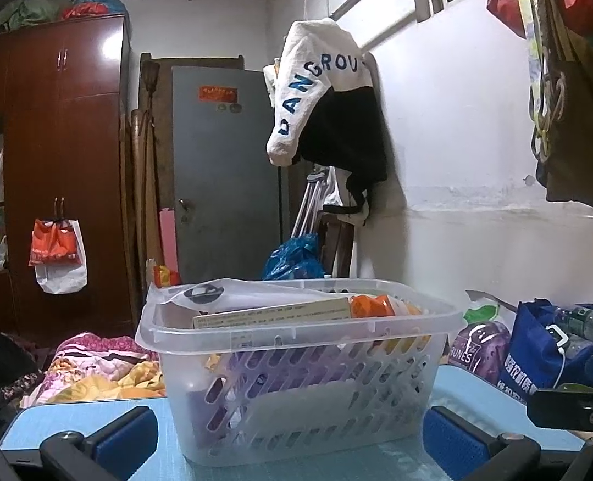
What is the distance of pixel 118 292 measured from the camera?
2.276 metres

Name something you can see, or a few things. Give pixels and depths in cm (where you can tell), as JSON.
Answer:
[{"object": "clear plastic basket", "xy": [299, 400]}, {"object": "jacket", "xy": [327, 108], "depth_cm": 142.0}, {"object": "flat box", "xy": [273, 314], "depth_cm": 30.5}, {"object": "wooden wardrobe", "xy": [64, 174], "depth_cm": 212.9}, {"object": "grey door", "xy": [223, 174], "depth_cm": 272.7}]

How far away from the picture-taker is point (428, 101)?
49.87 inches

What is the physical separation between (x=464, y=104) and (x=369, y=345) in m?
1.026

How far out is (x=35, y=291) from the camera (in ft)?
6.879

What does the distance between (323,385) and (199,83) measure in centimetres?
269.1

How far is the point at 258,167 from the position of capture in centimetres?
280.6

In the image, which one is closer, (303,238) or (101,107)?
(303,238)

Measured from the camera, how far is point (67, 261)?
2105mm

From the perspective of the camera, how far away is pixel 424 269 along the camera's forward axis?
4.364 feet

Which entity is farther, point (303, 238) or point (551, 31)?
point (303, 238)

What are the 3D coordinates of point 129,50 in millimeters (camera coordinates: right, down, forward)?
(-1161, -1415, 2558)

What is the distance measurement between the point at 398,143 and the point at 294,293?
118.5 cm

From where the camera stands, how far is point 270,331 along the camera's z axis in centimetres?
28.5

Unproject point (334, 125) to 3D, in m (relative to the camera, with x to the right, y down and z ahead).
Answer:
(0.136, -0.415, 1.428)

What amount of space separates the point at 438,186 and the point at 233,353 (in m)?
1.107

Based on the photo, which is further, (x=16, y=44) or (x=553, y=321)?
(x=16, y=44)

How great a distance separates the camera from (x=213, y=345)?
0.905ft
